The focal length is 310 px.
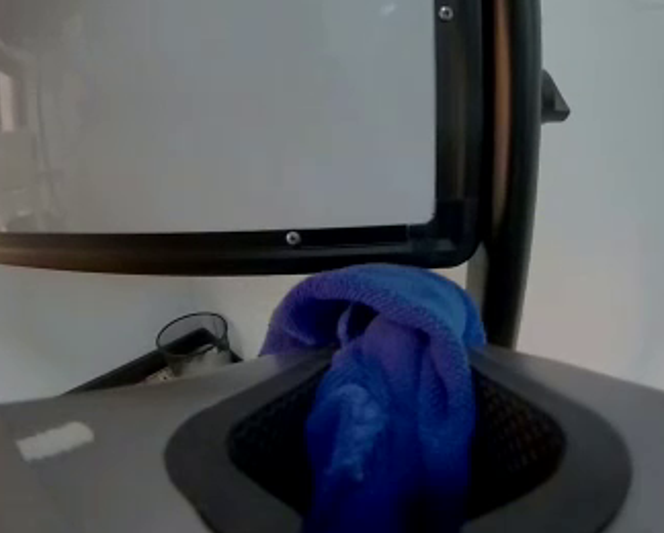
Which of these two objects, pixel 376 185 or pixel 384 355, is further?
pixel 376 185

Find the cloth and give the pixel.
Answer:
(369,335)

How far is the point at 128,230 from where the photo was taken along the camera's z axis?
147mm

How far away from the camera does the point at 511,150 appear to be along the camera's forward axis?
0.320 ft

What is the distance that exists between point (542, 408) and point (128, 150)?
0.18 m

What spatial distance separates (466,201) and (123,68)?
161mm

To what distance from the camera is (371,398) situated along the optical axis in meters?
0.09

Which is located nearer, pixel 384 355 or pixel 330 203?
pixel 384 355

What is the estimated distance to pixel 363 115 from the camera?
0.11 meters

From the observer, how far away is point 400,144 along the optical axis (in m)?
0.12

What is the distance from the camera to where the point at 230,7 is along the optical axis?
0.10 metres

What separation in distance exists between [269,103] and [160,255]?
8.8 centimetres

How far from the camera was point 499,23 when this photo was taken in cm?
7.9

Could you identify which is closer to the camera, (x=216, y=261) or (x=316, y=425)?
(x=316, y=425)

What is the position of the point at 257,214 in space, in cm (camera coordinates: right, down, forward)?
(-3.3, -2.2, 13.6)

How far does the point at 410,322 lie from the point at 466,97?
8.5 cm

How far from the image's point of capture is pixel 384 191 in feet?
0.41

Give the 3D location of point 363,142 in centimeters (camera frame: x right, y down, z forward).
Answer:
(1.2, -4.9, 11.7)
